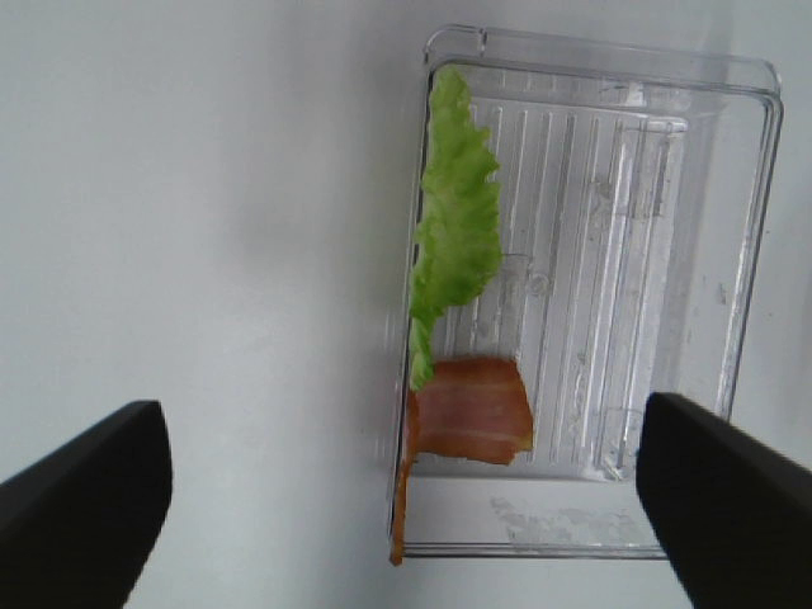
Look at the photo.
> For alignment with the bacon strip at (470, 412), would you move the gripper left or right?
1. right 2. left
1. right
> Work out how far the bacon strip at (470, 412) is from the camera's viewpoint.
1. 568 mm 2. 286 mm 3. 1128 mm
2. 286 mm
